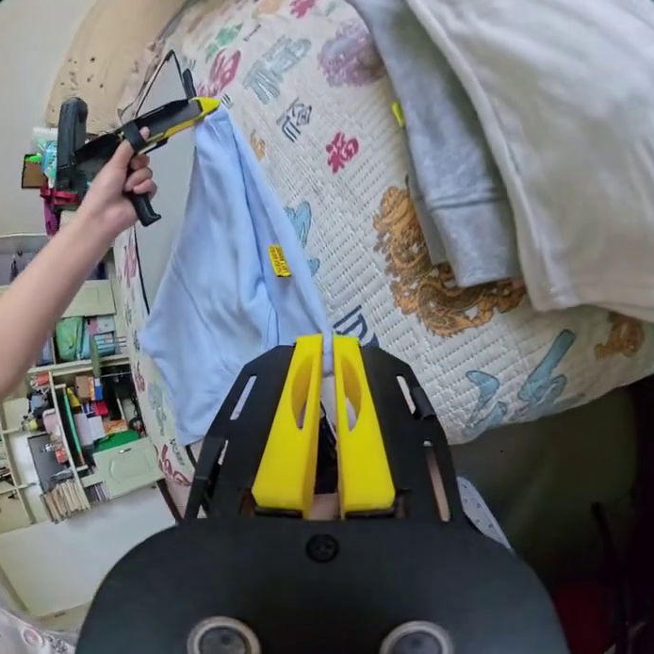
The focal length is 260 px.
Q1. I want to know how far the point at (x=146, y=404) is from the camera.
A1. 99.4 cm.

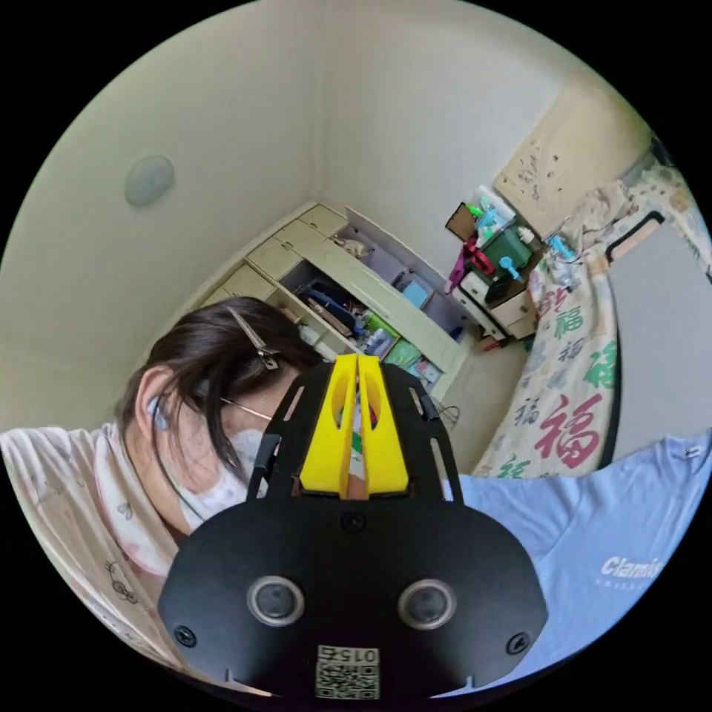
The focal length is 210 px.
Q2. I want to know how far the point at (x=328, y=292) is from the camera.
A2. 280.3 cm.

